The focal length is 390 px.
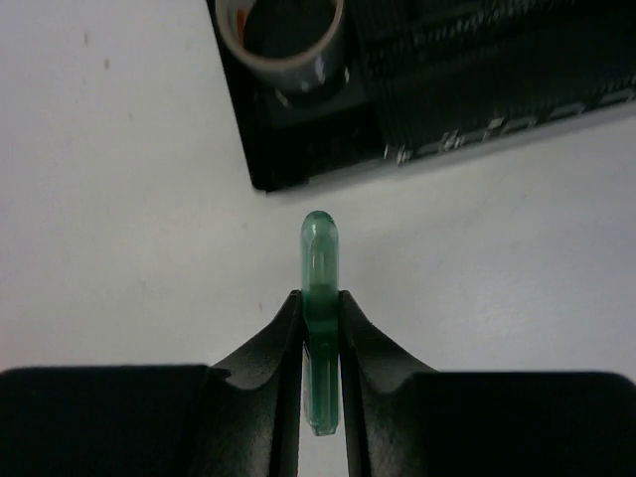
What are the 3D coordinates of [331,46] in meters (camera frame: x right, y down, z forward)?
(0.003, -0.126, 0.247)

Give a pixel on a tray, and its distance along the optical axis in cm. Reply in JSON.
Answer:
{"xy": [308, 159], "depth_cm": 28.6}

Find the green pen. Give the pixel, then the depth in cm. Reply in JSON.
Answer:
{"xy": [318, 248], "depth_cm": 14.1}

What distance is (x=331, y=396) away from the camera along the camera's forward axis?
13.3cm

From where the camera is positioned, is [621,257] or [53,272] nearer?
[621,257]

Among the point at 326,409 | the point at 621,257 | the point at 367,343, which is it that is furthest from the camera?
the point at 621,257

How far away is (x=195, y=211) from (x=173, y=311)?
8.5cm

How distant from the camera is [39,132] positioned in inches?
12.84

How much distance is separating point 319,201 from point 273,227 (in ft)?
0.134

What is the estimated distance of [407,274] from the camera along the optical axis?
0.290m

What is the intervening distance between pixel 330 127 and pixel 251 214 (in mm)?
89

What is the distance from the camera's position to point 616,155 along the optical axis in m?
0.263

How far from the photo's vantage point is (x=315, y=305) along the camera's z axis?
0.435 feet

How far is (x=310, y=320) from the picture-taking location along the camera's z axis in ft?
0.429

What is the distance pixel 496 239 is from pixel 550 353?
0.091m

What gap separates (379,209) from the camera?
290mm

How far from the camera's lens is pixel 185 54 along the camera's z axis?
30.3cm

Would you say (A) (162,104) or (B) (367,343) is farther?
(A) (162,104)

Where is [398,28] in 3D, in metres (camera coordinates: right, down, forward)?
(0.046, -0.136, 0.244)
